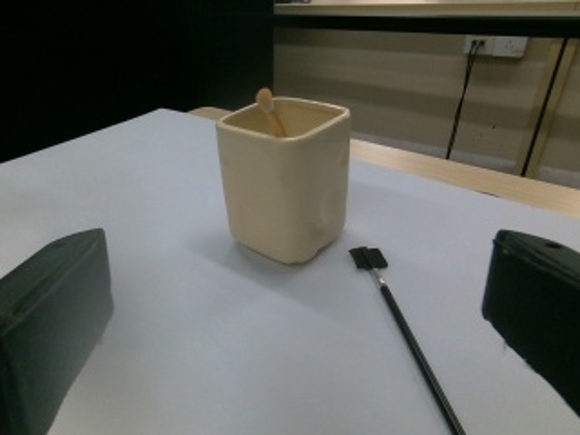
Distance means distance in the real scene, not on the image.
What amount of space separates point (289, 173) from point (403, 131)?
139.4cm

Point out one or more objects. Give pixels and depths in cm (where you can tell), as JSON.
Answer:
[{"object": "thin wooden stick", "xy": [269, 107]}, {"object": "slim black brush", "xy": [406, 336], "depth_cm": 25.5}, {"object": "cream square cup", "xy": [287, 178], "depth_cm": 27.0}]

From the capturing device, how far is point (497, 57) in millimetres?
1275

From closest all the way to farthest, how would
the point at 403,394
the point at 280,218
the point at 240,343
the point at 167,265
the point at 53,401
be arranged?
the point at 53,401 < the point at 403,394 < the point at 240,343 < the point at 280,218 < the point at 167,265

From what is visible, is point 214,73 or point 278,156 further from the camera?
point 214,73

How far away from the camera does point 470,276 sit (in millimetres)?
307

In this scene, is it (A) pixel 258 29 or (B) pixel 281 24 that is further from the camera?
(A) pixel 258 29

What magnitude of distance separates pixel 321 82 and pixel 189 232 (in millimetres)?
1435

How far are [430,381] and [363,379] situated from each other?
37 mm

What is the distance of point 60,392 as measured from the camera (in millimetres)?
68

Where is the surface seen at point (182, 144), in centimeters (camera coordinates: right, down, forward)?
(-15.4, -10.5, 55.1)

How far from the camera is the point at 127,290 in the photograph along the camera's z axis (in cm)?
29.9

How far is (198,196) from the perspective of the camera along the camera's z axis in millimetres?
423

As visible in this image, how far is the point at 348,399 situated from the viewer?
223 mm

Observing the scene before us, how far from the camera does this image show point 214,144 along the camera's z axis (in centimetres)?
54.6

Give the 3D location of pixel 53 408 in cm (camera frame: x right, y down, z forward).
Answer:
(-4.2, 3.4, 6.6)

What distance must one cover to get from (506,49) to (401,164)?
3.264 ft

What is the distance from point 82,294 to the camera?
75 mm
